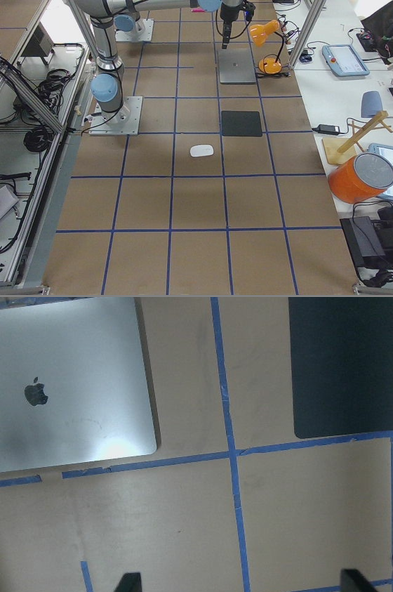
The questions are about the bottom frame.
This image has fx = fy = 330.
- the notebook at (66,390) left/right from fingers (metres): left 0.218
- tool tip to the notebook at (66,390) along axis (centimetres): 29.8
